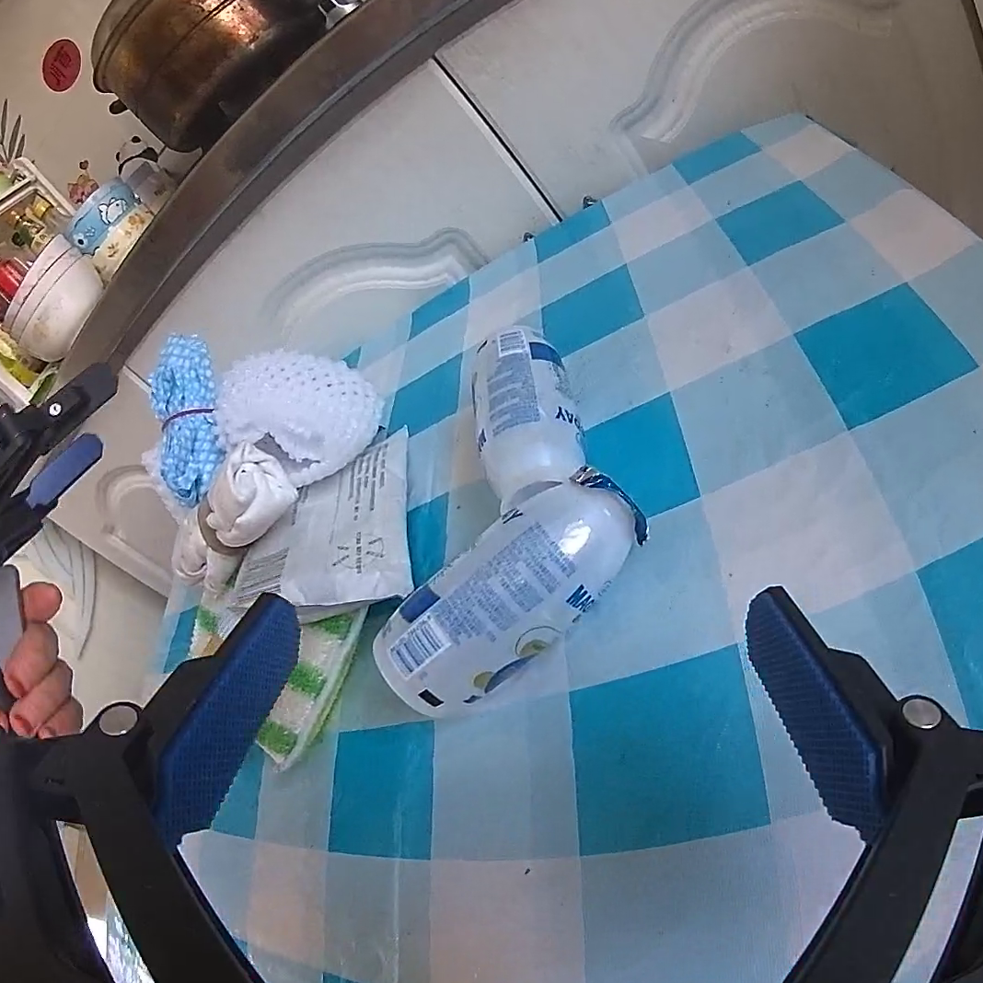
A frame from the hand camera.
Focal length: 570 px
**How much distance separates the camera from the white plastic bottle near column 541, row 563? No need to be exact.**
The white plastic bottle near column 541, row 563 sits about 0.16 m away.

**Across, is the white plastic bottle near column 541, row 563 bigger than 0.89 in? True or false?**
True

